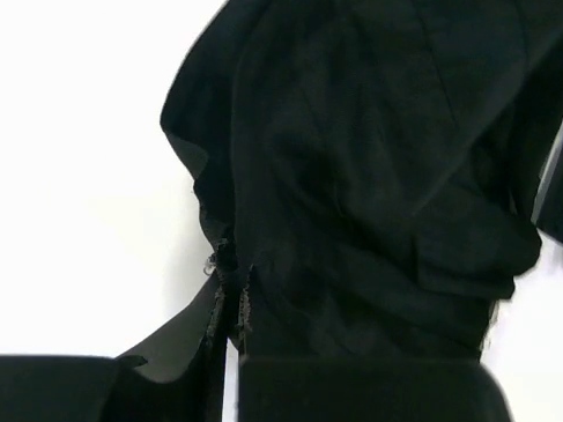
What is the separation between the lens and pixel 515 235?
39.8 cm

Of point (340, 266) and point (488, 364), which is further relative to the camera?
point (488, 364)

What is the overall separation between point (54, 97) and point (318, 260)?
0.860ft

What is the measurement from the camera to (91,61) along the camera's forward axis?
0.39m

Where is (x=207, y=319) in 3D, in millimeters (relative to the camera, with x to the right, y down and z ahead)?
(-16, 23, 96)

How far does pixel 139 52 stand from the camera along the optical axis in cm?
40.7

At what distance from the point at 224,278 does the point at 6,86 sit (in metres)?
0.35

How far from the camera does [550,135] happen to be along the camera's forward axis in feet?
1.22

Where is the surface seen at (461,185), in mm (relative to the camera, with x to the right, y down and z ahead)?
(146, -20, 377)

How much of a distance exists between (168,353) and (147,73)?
0.37m

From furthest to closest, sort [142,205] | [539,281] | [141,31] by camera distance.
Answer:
[539,281] > [141,31] > [142,205]

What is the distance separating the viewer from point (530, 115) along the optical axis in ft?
1.22

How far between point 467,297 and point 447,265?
0.04 m

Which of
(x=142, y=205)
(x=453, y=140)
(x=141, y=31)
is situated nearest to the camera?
(x=453, y=140)

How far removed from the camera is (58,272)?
0.35 m

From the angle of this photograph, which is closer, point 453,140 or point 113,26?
point 453,140

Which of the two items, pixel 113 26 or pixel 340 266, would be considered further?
pixel 113 26

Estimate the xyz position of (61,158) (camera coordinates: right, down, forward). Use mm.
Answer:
(-184, -44, 370)

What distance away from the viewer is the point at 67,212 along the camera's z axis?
362 mm

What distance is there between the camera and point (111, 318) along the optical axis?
0.35m

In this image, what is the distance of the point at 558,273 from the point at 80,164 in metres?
0.47

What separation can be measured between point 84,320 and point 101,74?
0.21m

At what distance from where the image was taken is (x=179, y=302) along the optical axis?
36.9cm
